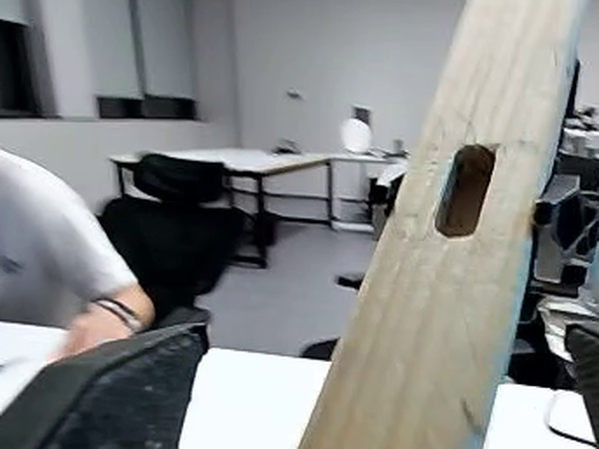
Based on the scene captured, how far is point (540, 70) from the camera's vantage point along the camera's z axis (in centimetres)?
12.8

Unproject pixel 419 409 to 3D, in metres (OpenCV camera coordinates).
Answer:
(0.022, 0.034, 0.091)

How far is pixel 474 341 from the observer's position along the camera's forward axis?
96mm

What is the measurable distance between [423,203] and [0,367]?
2.642ft

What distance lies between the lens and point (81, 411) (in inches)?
2.53

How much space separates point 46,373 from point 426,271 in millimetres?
70

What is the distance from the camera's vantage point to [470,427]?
8.6cm

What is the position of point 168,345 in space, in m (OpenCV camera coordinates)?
(-0.021, 0.020, 0.088)

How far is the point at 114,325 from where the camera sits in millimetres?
842

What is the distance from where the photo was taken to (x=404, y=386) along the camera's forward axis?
95 millimetres

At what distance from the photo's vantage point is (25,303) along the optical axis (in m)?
0.985

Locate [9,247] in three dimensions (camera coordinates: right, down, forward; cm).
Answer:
(-48.5, 4.5, 97.2)

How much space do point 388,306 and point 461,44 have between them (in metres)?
0.076

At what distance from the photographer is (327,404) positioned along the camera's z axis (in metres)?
0.097

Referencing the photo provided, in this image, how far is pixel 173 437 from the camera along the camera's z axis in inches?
3.36

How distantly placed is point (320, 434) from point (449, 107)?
83 millimetres
